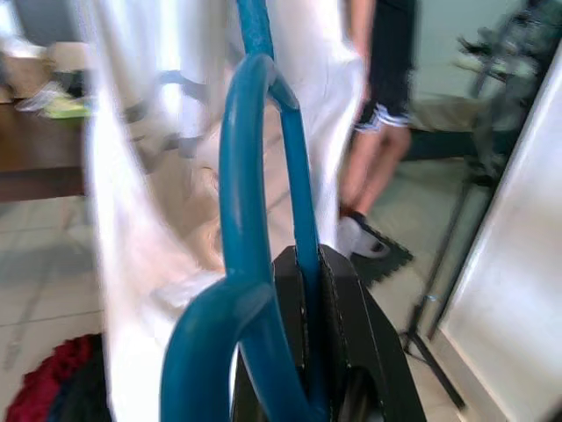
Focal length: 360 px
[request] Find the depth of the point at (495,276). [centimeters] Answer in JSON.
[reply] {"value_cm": 88.5}
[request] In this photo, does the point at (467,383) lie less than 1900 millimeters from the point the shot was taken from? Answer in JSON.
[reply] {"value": true}
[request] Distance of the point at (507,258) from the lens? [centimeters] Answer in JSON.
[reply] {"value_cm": 84.9}
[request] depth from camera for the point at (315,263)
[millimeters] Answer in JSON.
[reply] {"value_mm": 91}
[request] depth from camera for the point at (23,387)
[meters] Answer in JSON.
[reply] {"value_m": 0.937}
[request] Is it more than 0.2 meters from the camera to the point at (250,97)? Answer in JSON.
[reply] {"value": false}
